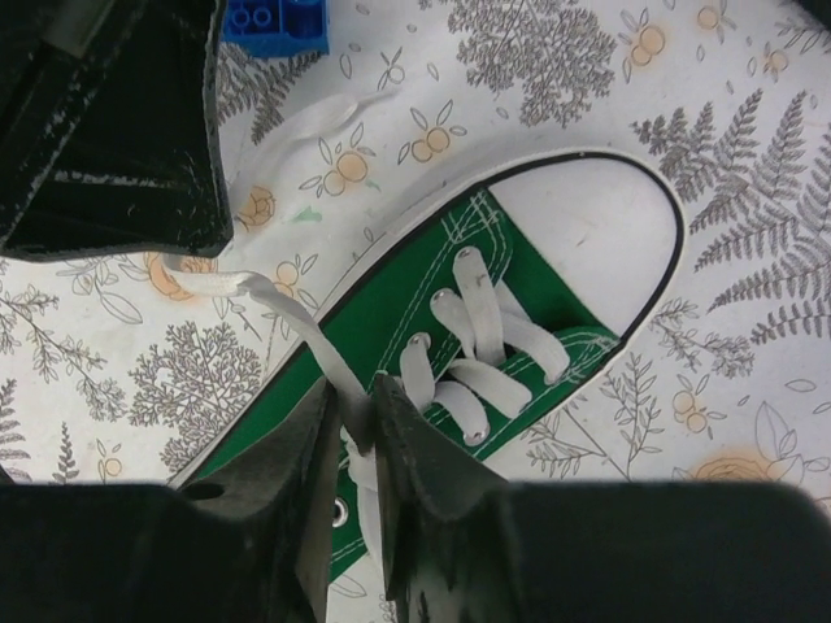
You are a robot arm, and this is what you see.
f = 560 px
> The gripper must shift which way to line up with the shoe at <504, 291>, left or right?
Right
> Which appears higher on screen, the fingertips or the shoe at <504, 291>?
The shoe at <504, 291>
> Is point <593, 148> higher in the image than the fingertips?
Yes
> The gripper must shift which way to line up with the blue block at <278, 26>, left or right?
Left
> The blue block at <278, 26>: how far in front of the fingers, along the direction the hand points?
0.139 metres
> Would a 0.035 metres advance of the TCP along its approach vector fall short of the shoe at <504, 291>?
Yes
